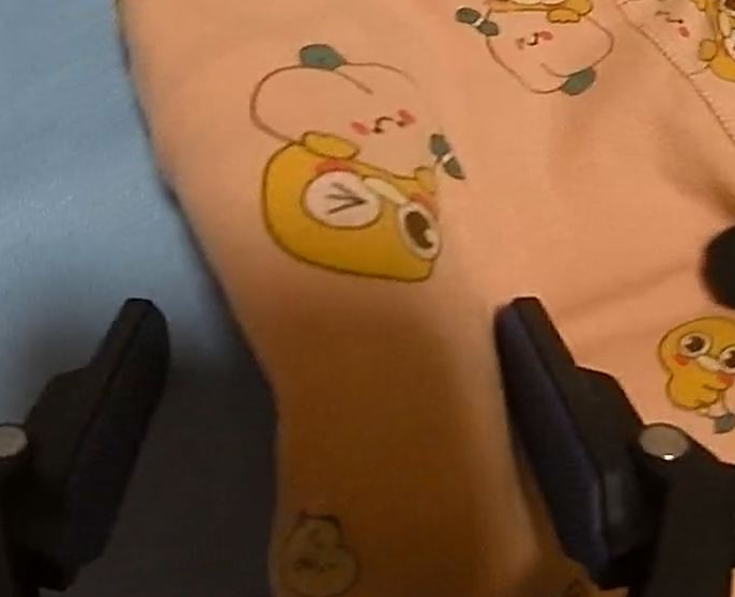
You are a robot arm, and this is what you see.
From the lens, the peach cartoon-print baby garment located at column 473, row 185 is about 12.2 centimeters away.
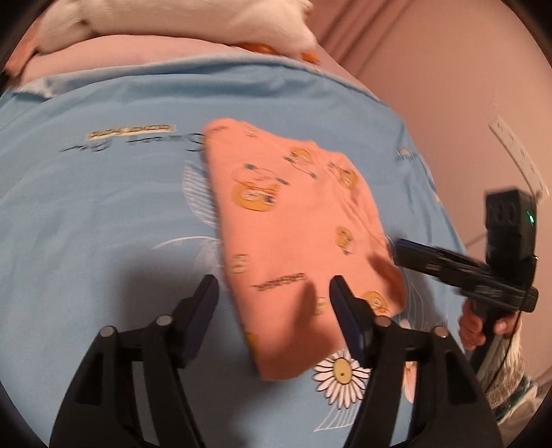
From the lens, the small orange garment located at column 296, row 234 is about 16.4 centimeters away.
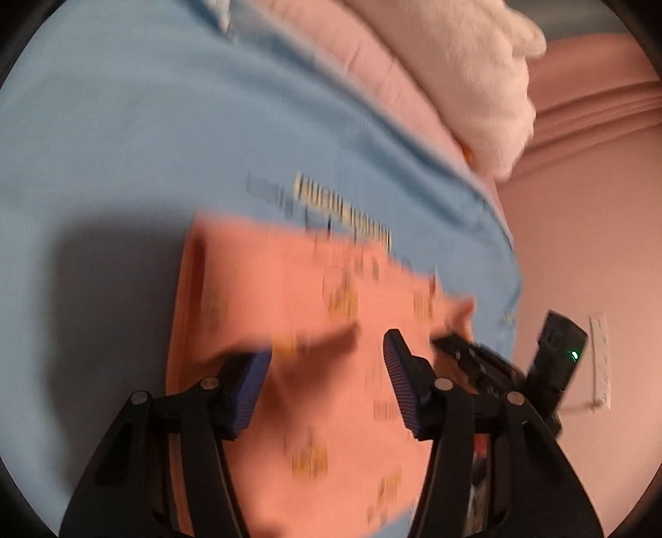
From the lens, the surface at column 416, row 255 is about 25.6 centimeters away.
